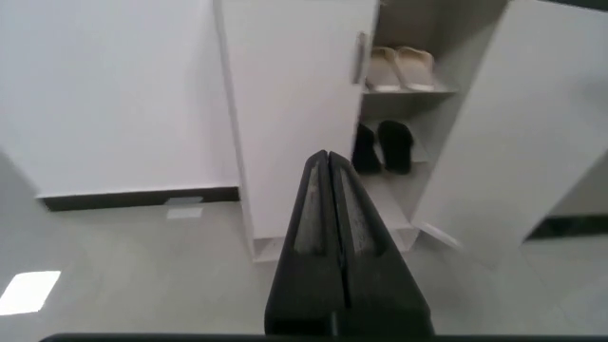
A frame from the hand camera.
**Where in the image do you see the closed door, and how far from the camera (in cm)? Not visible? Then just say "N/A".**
(294, 95), 64.1cm

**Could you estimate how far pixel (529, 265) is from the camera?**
109.1cm

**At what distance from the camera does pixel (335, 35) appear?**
56.4cm

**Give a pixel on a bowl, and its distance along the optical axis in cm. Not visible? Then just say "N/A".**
N/A

